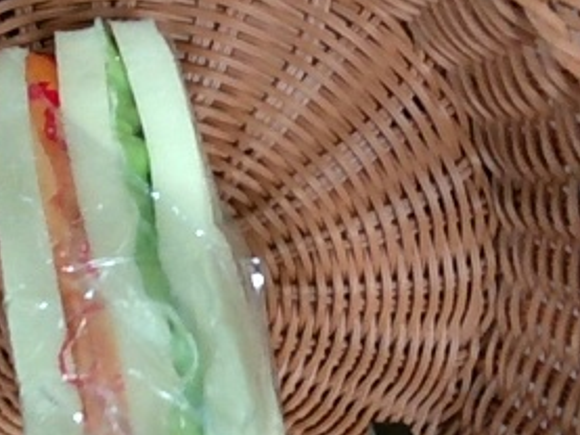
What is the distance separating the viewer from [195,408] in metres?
0.167

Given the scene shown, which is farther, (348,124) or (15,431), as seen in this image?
(15,431)

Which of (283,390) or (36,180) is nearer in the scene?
(36,180)

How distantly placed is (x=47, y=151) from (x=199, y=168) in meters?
0.036

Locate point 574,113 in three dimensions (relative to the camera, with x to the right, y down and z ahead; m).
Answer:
(0.068, -0.025, 0.197)

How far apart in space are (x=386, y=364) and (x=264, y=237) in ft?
0.197

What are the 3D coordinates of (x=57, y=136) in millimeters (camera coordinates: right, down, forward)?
(-55, -19, 187)

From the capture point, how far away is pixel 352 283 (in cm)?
24.7

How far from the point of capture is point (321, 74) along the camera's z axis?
0.735ft

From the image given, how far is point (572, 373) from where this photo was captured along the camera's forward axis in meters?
0.237

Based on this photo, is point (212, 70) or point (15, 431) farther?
point (15, 431)

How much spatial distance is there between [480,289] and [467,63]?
0.074 m

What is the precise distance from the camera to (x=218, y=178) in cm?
23.4

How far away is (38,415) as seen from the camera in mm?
167

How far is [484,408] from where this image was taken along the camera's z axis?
265 millimetres

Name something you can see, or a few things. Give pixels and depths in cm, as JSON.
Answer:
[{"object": "sandwich", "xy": [128, 367], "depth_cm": 16.8}]

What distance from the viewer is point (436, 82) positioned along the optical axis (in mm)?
231

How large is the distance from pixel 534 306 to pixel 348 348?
0.057 meters
